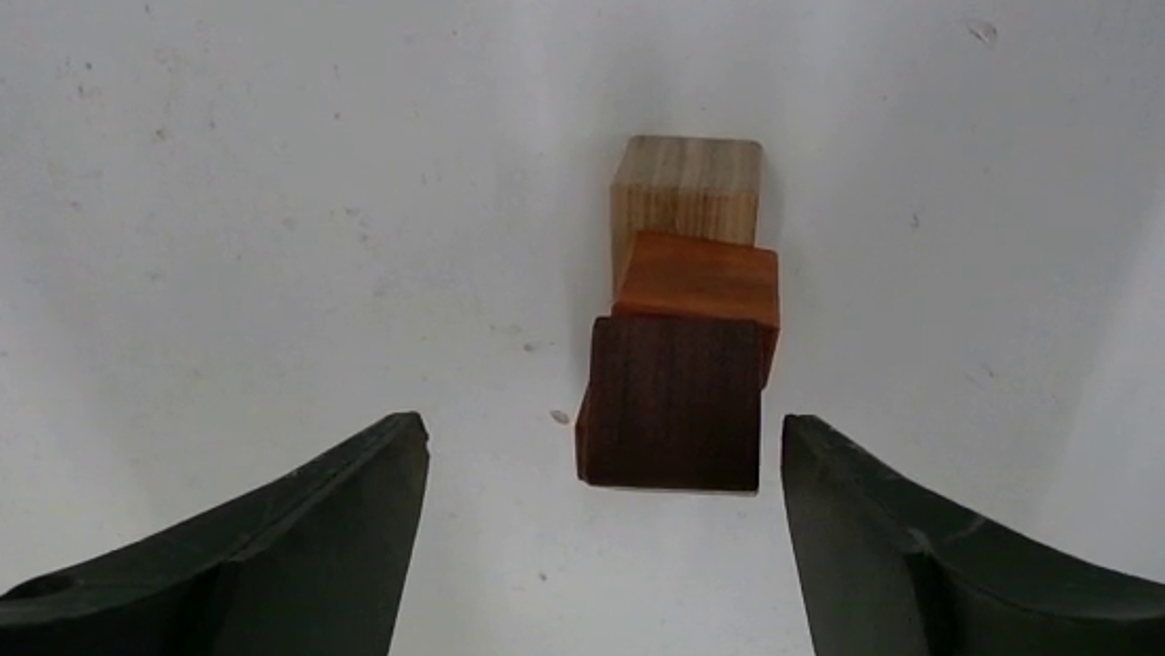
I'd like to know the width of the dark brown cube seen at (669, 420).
about 3.1 cm
